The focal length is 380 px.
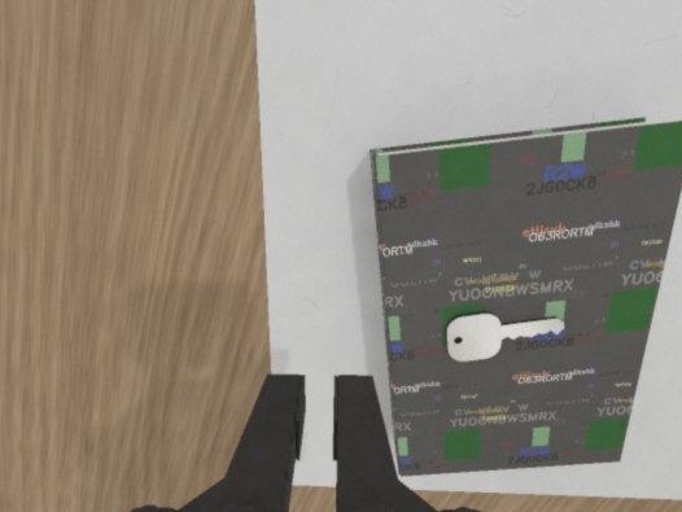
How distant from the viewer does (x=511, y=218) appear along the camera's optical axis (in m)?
0.153

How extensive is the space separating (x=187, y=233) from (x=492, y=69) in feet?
0.504

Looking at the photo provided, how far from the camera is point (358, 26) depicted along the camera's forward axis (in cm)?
15.5

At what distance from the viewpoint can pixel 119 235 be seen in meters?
0.189

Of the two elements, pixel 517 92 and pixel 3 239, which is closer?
pixel 517 92

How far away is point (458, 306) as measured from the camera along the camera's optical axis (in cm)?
16.8

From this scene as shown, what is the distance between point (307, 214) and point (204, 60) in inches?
3.00

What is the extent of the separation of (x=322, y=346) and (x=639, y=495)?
0.770 feet

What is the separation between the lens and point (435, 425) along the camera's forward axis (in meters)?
0.193

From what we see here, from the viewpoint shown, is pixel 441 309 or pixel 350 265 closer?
pixel 441 309

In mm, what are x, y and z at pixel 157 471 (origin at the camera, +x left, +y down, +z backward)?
(119, 140, -246)

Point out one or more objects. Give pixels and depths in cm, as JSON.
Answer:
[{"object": "key", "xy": [489, 333], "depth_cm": 16.9}, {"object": "book", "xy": [519, 263], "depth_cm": 16.0}]

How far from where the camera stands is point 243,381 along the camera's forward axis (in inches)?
8.62

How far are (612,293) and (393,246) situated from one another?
0.319ft

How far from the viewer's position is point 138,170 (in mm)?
177

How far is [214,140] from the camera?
0.172 m

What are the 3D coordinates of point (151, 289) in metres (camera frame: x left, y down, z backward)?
(0.098, 0.018, -0.199)
